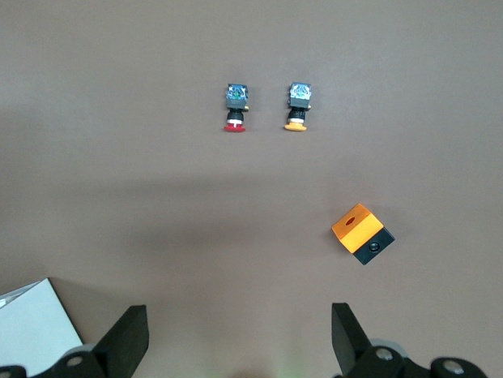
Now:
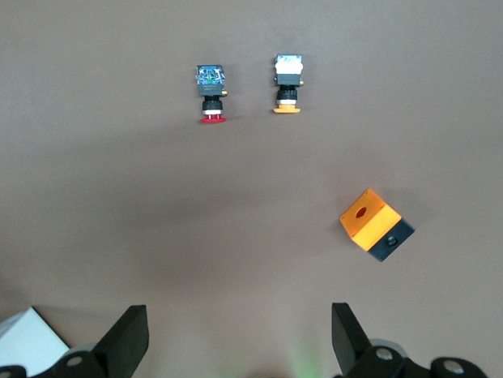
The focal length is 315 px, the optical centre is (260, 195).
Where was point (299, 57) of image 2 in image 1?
[309, 87]
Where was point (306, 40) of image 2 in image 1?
[316, 75]
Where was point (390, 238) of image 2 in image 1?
[372, 244]
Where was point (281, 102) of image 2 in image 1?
[291, 120]
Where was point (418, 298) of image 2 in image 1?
[397, 313]
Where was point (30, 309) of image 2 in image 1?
[45, 280]
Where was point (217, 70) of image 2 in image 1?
[243, 89]
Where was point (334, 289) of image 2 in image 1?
[322, 292]
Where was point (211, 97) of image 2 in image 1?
[235, 110]
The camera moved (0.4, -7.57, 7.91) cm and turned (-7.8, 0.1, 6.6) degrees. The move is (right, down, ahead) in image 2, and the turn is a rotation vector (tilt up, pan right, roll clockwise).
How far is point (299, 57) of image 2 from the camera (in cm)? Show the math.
In image 1: (309, 87)
Lens distortion: small
Without the rotation = (309, 87) rotated by (7.8, -0.1, -6.6) degrees = (295, 31)
Shift in y = 31 - 57 = -26 px
Pixels from centre = 31 - 195 = -164 px
Depth = (focal length · move down - pixels from centre · move ahead) / shift = (315 · (-7.57) - (-164) · 7.91) / (-26) = (-2384.55 - (-1297.24)) / (-26) = -1087.31 / (-26) = 41.8 cm
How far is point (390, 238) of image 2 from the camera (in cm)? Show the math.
In image 1: (372, 244)
Lens distortion: small
Without the rotation = (372, 244) rotated by (7.8, -0.1, -6.6) degrees = (373, 188)
Shift in y = 188 - 238 = -50 px
Pixels from centre = 188 - 195 = -7 px
Depth = (focal length · move down - pixels from centre · move ahead) / shift = (315 · (-7.57) - (-7) · 7.91) / (-50) = (-2384.55 - (-55.37)) / (-50) = -2329.18 / (-50) = 46.6 cm
